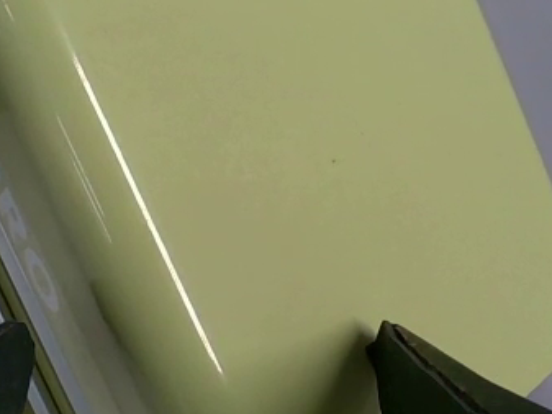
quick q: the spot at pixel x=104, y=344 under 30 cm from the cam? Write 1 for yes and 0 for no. 1
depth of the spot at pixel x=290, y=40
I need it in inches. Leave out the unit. 6.2
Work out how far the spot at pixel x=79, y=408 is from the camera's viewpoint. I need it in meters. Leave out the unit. 0.177
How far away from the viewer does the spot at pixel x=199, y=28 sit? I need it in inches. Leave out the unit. 5.7
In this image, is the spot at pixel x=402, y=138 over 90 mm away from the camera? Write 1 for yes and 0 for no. 1
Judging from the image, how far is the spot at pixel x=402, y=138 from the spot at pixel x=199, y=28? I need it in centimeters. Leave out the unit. 6.0
